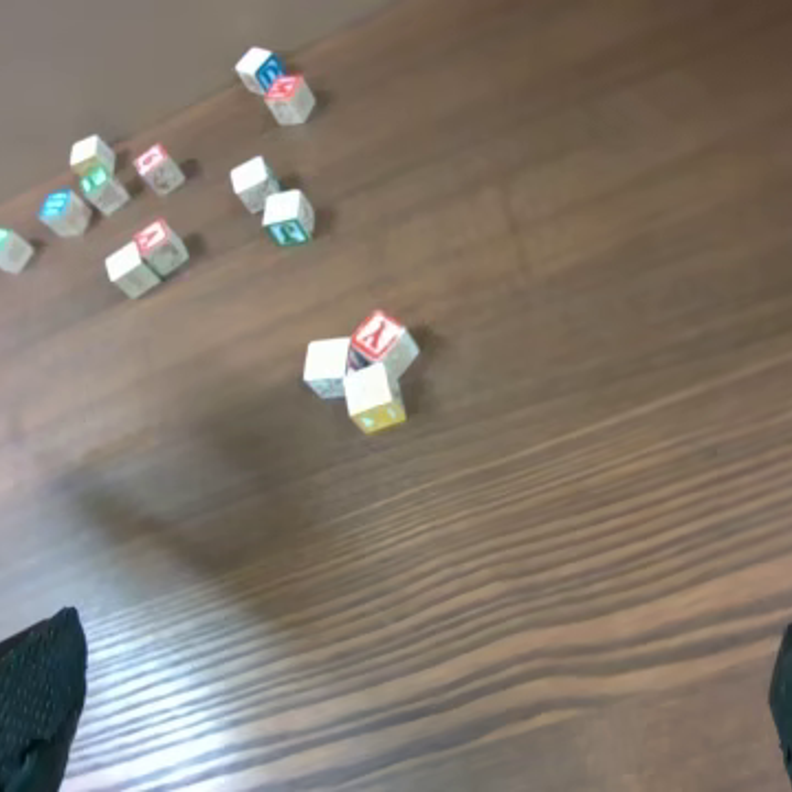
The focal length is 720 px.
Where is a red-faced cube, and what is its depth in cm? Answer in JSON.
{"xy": [383, 344], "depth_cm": 46.6}
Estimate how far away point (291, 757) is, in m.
0.392
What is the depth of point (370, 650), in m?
0.405
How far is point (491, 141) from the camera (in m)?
0.564
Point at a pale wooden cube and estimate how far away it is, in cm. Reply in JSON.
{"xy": [291, 102], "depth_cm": 64.0}
